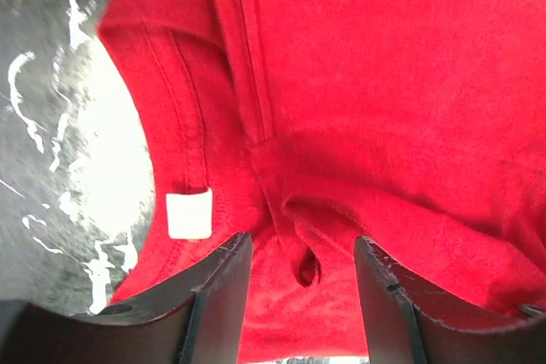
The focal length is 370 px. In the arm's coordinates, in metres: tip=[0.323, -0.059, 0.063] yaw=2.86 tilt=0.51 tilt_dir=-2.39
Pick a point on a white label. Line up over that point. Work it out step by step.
White label: at (190, 211)
Spot straight below the gripper: (280, 200)
Error right in the picture ≈ -0.043 m
Error up in the picture ≈ -0.002 m
Picture right, in the arm's axes = (cos(yaw), sin(yaw)) = (cos(2.86), sin(2.86)) = (-0.961, 0.278)
Picture up, in the arm's axes = (-sin(yaw), cos(yaw)) = (-0.278, -0.961)
Move = error right × picture right + error up × picture up = -0.043 × (-0.961, 0.278) + (-0.002) × (-0.278, -0.961) = (0.042, -0.010) m
Goal = tip + move = (0.323, -0.059) + (0.042, -0.010) = (0.365, -0.069) m
Length of the move = √(0.042² + (-0.010)²) = 0.043 m
Already lined up (within 0.02 m)? 0.043 ≥ 0.02, so no
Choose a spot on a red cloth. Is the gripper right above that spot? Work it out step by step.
Red cloth: at (418, 106)
Spot straight below the gripper: (280, 200)
Error right in the picture ≈ 0.072 m
Error up in the picture ≈ 0.043 m
Picture right, in the arm's axes = (cos(yaw), sin(yaw)) = (cos(2.86), sin(2.86)) = (-0.961, 0.278)
Picture up, in the arm's axes = (-sin(yaw), cos(yaw)) = (-0.278, -0.961)
Move = error right × picture right + error up × picture up = 0.072 × (-0.961, 0.278) + 0.043 × (-0.278, -0.961) = (-0.081, -0.021) m
Goal = tip + move = (0.323, -0.059) + (-0.081, -0.021) = (0.242, -0.080) m
Length of the move = √((-0.081)² + (-0.021)²) = 0.084 m
Lined up (within 0.02 m)? 0.084 ≥ 0.02, so no
